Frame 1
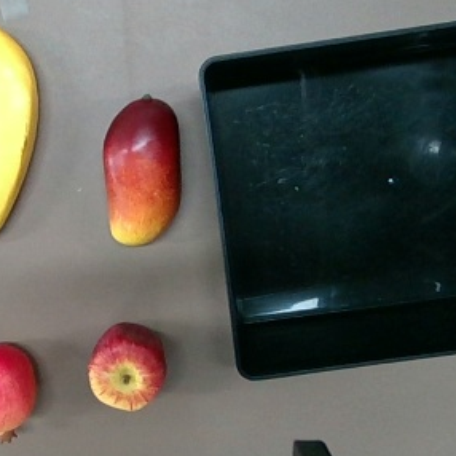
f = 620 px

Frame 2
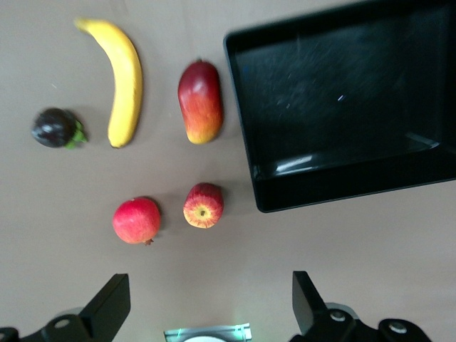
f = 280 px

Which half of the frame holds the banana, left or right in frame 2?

Left

